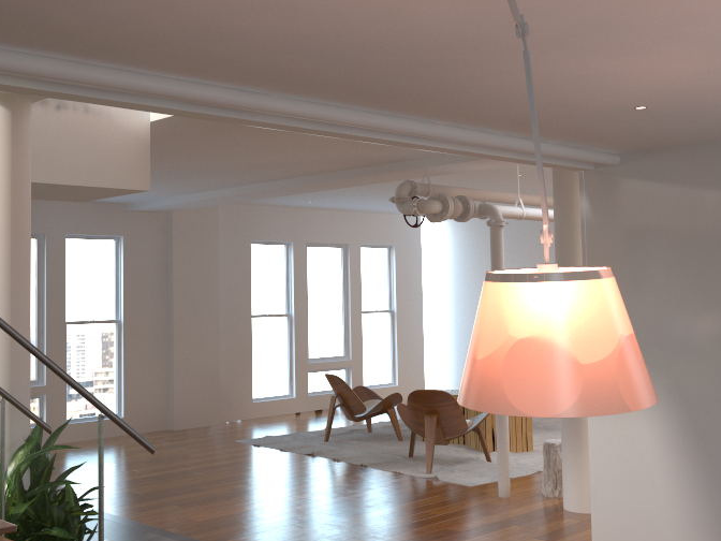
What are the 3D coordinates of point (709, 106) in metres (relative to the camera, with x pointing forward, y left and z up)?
(3.99, -1.46, 0.69)

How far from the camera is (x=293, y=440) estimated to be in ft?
34.2

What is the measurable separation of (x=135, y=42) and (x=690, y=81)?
2.00 metres

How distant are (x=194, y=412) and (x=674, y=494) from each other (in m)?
7.59

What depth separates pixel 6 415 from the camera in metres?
4.41

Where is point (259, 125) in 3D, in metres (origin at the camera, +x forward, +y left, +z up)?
(3.76, 0.40, 0.58)

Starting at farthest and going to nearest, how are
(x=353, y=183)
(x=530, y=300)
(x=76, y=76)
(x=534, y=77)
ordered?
(x=353, y=183) → (x=534, y=77) → (x=76, y=76) → (x=530, y=300)

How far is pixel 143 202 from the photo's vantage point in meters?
10.9

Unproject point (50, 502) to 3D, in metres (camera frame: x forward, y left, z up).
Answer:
(4.58, 1.49, -1.11)

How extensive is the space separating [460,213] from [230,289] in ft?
17.9

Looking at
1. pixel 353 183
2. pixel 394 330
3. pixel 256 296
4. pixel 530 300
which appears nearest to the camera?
pixel 530 300

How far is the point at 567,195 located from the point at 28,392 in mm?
4120

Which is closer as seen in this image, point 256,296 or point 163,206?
point 163,206

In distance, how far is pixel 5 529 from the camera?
3.12 meters

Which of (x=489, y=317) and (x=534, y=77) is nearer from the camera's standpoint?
(x=489, y=317)

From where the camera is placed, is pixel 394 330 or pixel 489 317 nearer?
pixel 489 317

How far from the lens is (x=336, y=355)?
13699mm

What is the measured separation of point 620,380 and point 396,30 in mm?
1441

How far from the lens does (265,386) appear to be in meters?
12.8

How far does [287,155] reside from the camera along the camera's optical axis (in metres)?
7.52

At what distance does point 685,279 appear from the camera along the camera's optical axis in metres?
5.03

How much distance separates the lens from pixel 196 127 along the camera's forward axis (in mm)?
6189

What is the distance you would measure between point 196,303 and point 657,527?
7.59 meters
